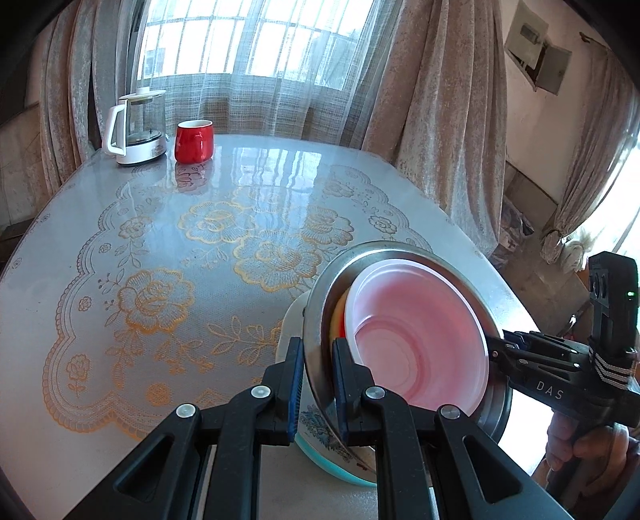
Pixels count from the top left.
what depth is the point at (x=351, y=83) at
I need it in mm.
797 millimetres from the camera.
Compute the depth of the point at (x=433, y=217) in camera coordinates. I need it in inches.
Its depth is about 21.3 inches.
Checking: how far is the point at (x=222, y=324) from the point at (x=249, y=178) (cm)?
roughly 32.5 centimetres
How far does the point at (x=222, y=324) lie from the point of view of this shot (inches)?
Estimated at 8.7 inches.
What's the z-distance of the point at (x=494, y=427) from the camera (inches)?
About 4.4 inches from the camera.
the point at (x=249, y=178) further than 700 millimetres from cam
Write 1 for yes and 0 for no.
0
